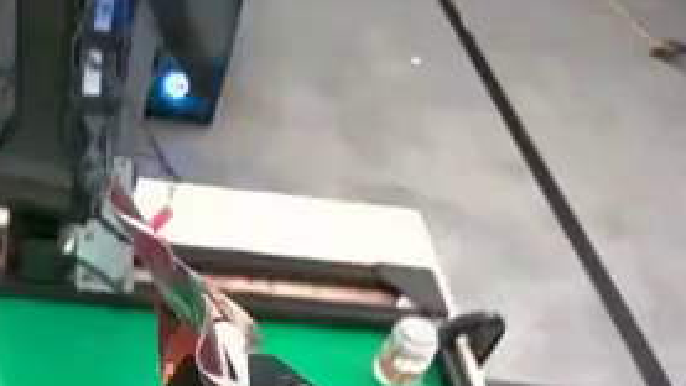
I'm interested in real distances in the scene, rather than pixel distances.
The vector from pixel [345, 25] to pixel [298, 263] has a length of 8.5 ft.
The distance between the camera and pixel [684, 377] comes out to 7.3 ft.
The depth of pixel [30, 95] is 1.8 ft.
The z-distance from the camera to pixel [667, 216] is 9.4 ft.
Pixel [607, 179] lies at roughly 9.6 ft from the camera.
The scene depth at pixel [345, 25] is 10.8 ft.
The estimated depth of pixel [298, 263] from the camera is 2.6 ft.
